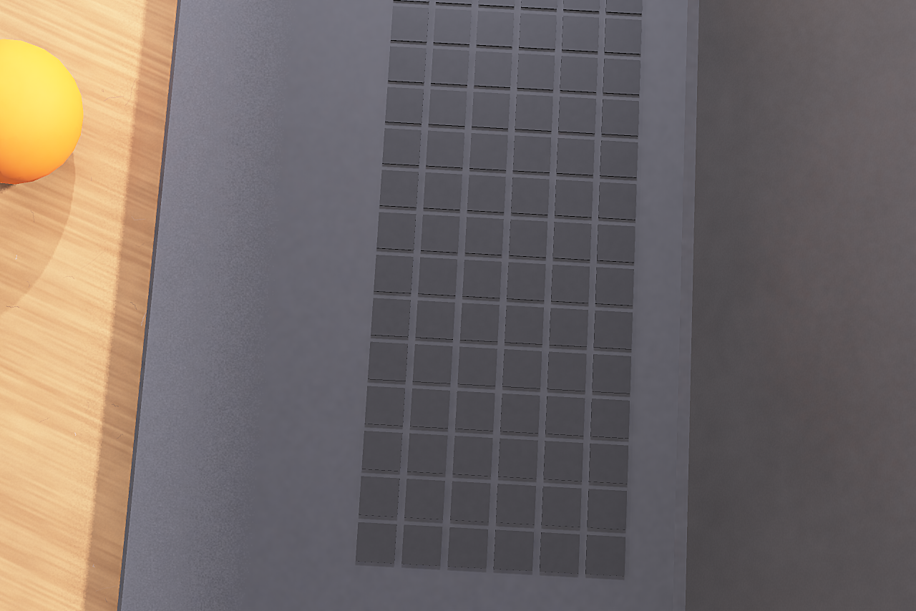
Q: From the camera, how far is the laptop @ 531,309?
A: ~24.3 inches.
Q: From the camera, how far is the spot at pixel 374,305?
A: ~24.3 inches.
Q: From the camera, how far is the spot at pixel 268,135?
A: ~24.9 inches.
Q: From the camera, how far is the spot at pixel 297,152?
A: ~24.9 inches.
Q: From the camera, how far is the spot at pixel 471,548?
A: ~23.5 inches.
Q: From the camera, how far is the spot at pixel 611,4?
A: ~25.4 inches.
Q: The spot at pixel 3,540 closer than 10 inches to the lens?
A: No.
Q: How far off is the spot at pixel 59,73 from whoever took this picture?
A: ~23.9 inches.
